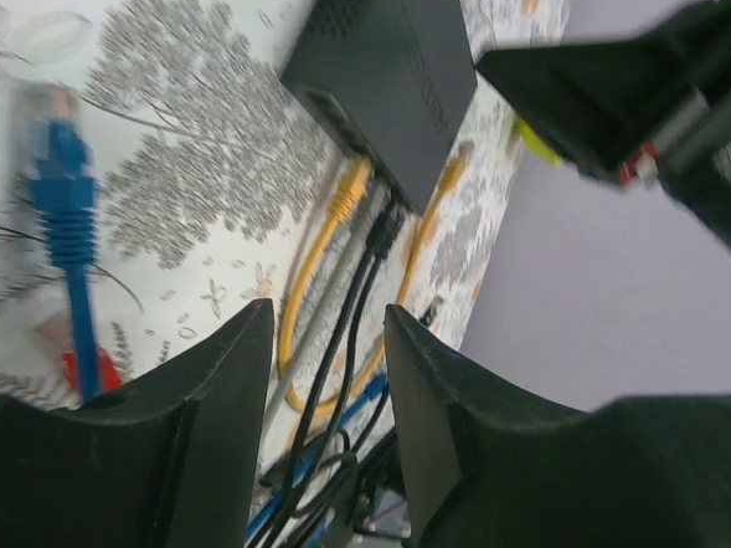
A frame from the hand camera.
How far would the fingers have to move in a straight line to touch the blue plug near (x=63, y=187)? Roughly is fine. 3 in, roughly.
